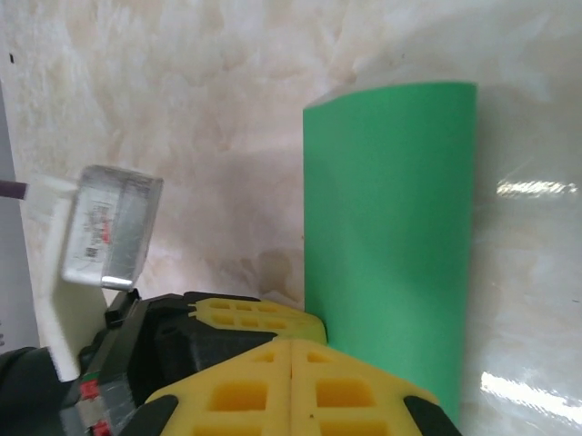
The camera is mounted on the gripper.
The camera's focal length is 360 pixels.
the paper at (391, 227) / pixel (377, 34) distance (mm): 79
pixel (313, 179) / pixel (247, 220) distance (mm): 61
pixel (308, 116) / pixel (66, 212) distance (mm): 101
